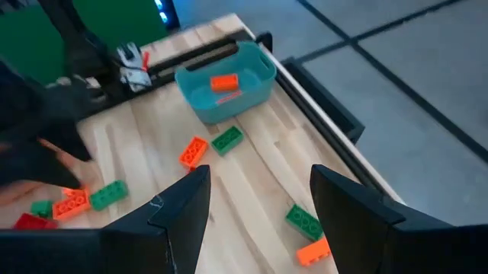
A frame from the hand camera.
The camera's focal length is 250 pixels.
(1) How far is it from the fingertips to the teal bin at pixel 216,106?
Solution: 40.3 cm
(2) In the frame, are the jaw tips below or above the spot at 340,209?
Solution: above
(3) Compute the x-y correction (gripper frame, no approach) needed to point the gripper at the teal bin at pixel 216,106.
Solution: 6.5 cm left, 6.6 cm down
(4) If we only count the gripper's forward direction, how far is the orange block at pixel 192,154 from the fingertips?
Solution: 36.5 cm
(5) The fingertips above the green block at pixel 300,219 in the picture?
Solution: yes
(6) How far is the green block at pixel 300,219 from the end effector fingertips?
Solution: 34.8 cm
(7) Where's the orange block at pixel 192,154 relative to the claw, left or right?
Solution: left
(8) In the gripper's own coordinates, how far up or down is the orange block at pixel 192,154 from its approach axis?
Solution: 16.1 cm down
